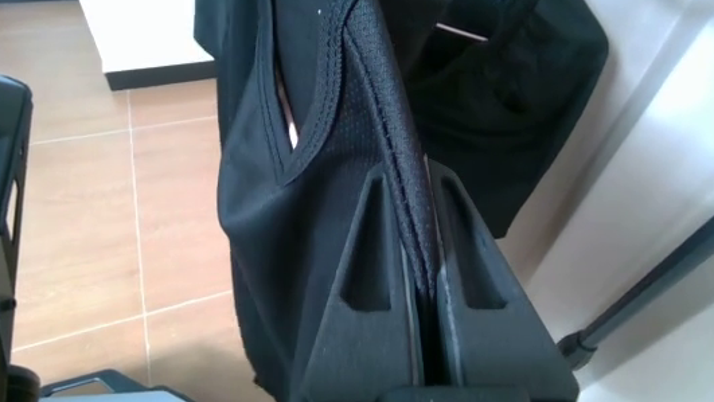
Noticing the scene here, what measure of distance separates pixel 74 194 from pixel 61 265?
28.0 cm

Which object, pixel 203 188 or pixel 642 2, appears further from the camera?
pixel 203 188

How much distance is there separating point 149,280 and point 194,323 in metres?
0.204

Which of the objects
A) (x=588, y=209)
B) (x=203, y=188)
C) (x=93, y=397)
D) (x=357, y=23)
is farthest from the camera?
(x=203, y=188)

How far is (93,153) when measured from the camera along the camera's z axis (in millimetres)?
1617

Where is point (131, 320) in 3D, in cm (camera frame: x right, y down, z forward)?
(-63.5, 33.7, 125.5)

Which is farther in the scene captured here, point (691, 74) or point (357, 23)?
point (691, 74)

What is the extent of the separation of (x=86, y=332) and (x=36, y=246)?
35.0 cm

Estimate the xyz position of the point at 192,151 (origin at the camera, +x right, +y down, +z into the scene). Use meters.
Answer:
(-0.628, -0.191, 1.695)

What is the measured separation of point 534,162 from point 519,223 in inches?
9.97

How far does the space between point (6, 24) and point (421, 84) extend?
2.345 metres

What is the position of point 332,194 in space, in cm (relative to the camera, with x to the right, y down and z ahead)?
(-0.9, -0.2, 15.9)

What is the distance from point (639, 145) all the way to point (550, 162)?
10.9cm

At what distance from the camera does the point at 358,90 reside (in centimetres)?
12.8

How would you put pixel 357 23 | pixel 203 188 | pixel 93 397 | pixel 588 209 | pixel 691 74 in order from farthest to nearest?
pixel 203 188 → pixel 93 397 → pixel 588 209 → pixel 691 74 → pixel 357 23

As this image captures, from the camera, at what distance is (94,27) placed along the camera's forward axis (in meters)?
1.683

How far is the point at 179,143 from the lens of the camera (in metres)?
1.711

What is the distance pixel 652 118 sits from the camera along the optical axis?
498 mm

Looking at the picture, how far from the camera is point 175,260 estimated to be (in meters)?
1.392

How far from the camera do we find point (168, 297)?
4.305ft

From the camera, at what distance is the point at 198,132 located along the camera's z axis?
1762 mm

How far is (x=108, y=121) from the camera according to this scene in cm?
173.0

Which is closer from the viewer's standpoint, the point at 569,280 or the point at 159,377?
the point at 569,280
